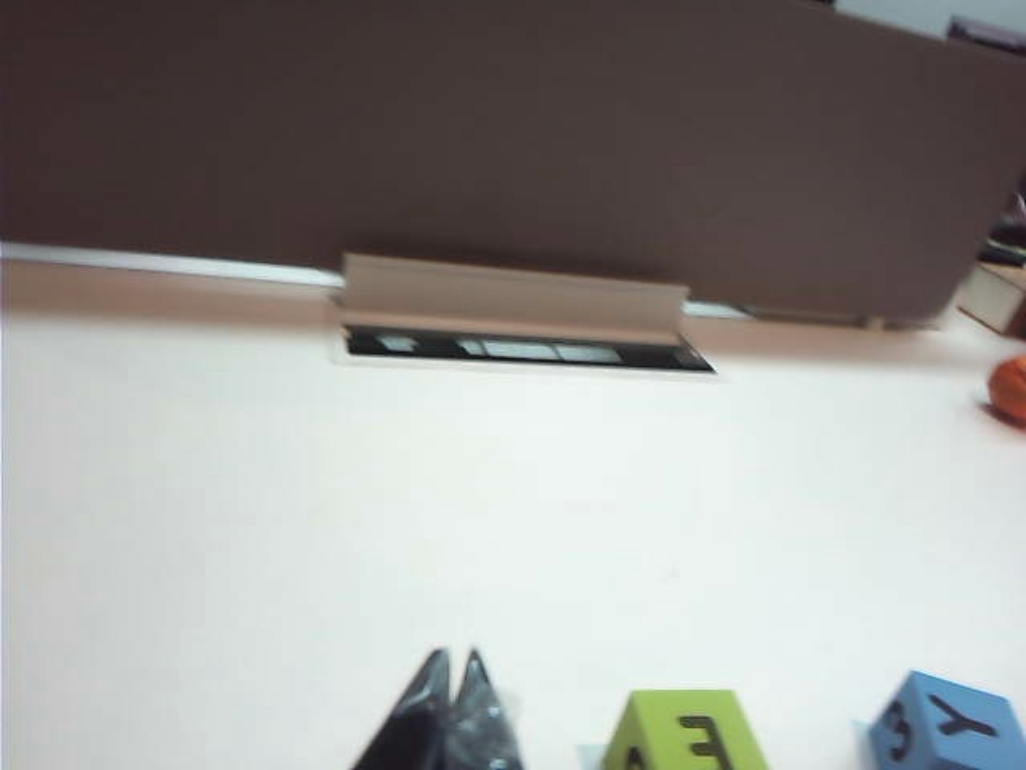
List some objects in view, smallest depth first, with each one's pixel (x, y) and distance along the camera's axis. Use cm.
1. green letter block: [669, 729], 31.4 cm
2. blue letter block: [932, 722], 34.7 cm

